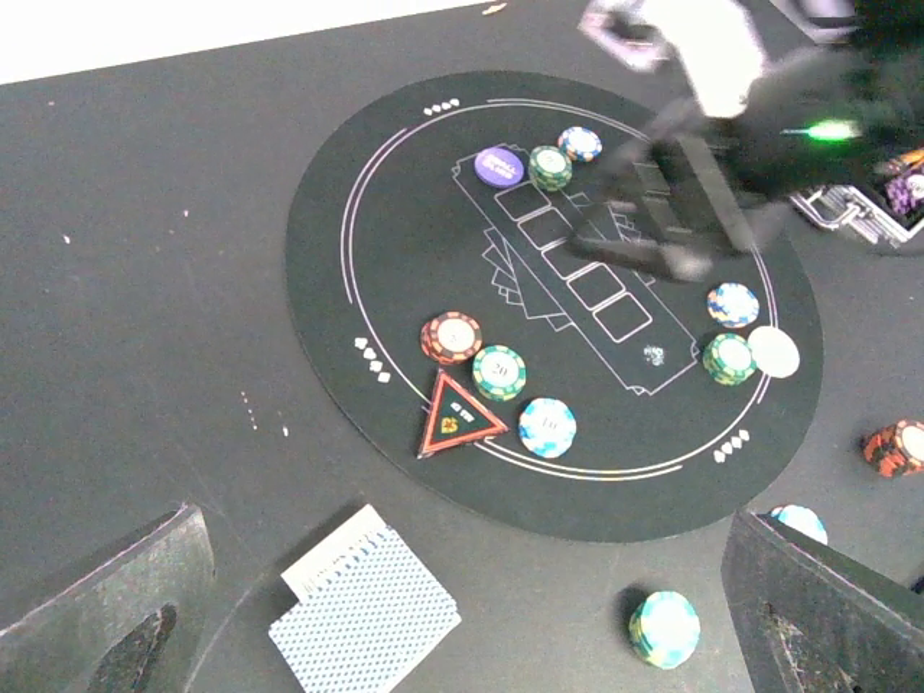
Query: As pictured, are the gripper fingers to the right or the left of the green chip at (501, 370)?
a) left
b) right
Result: a
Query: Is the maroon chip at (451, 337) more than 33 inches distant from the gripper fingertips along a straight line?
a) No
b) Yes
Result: a
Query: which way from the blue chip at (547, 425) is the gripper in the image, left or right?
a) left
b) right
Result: a
